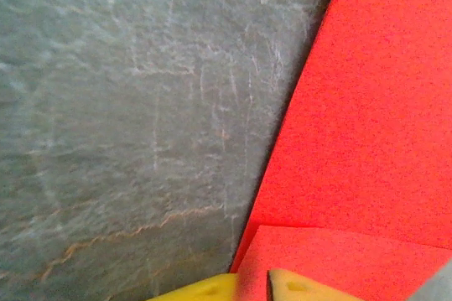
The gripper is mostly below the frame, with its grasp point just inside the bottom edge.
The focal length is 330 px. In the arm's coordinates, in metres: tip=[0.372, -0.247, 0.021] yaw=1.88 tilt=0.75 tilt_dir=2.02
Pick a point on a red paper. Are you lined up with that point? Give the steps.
Red paper: at (413, 34)
Going straight down, the gripper lands at: (240, 279)
Gap right in the image ≈ 0.076 m
Gap up in the image ≈ 0.067 m
Image right, in the arm's axes = (cos(yaw), sin(yaw)) = (cos(1.88), sin(1.88)) = (-0.304, 0.953)
Image up, in the arm's axes = (-sin(yaw), cos(yaw)) = (-0.953, -0.304)
Move = gap right * image right + gap up * image up = 0.076 * (-0.304, 0.953) + 0.067 * (-0.953, -0.304) = (-0.087, 0.052) m
Goal = tip + move = (0.372, -0.247) + (-0.087, 0.052) = (0.285, -0.195) m
Distance to move = sqrt((-0.087)^2 + 0.052^2) = 0.101 m
Lined up (within 0.02 m)? 0.101 >= 0.02, so no
